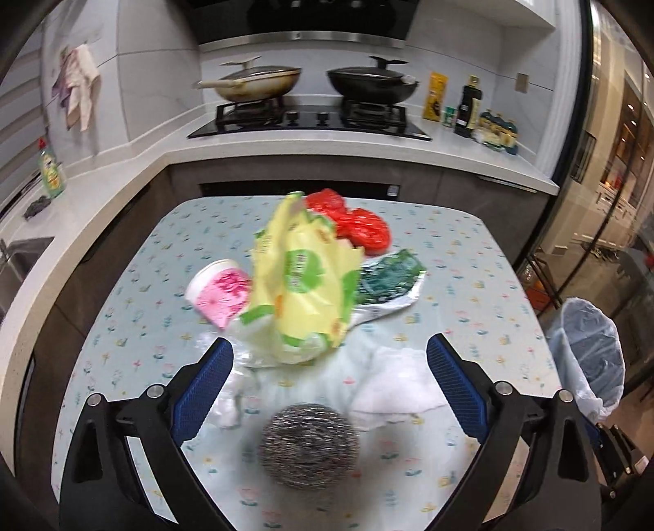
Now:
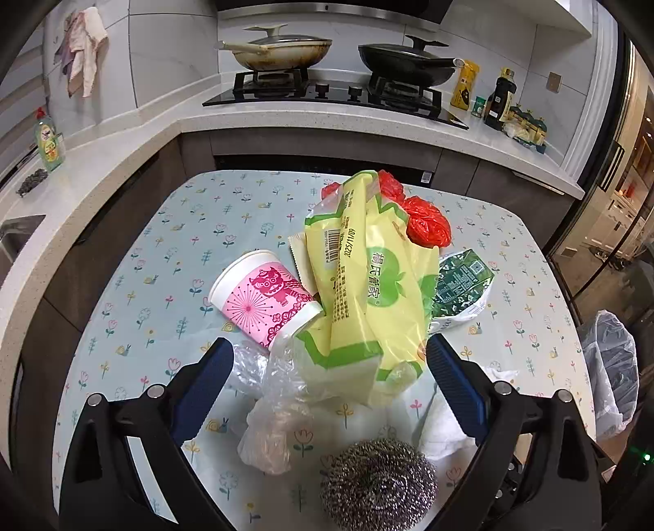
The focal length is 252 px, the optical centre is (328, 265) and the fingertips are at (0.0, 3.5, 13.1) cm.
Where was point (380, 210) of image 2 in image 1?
[309, 221]
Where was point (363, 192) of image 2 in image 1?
[286, 208]
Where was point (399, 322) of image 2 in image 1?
[316, 305]
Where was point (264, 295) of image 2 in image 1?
[224, 291]
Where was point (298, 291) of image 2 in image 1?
[249, 288]
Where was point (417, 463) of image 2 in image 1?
[340, 426]
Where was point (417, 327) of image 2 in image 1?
[333, 309]
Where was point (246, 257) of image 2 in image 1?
[212, 265]
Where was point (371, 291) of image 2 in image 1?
[293, 282]
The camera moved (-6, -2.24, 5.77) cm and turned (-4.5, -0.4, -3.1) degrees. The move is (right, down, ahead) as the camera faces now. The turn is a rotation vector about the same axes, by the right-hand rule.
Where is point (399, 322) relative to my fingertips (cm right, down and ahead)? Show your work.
Match in image 1: (316, 305)
Lens distortion: small
With the camera's turn undone = (316, 305) rotated by (4.5, 0.4, 3.1) degrees = (316, 284)
Shift in x = 316 - 399 = -83 px
Pixels from centre = 316 - 328 = -12 px
Depth = (focal length × move right - pixels from centre × move ahead) / shift = (252 × (-6) - (-12) × 5.77) / (-83) = (-1512 - (-69.24)) / (-83) = -1442.76 / (-83) = 17.4 cm
Right of the camera ≈ 5.1 cm
Down from the camera ≈ 4.1 cm
Offset = (right, down, depth) - fingertips = (5.1, 4.1, 17.4) - (0.0, 3.5, 13.1) = (5.1, 0.6, 4.3) cm
Is that point where the fingertips would close? no
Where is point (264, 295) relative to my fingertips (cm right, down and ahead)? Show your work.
Match in image 1: (224, 291)
Lens distortion: too large to triangulate
Estimated depth ≈ 20.2 cm
Right of the camera = (x - centre x) × depth / focal length = (264 - 328) × 20.2 / 252 = -5.1 cm
Down from the camera = (y - centre y) × depth / focal length = (295 - 265) × 20.2 / 252 = 2.4 cm
Offset = (right, down, depth) - fingertips = (-5.1, 2.4, 20.2) - (0.0, 3.5, 13.1) = (-5.1, -1.1, 7.1) cm
Is that point where the fingertips would close? no
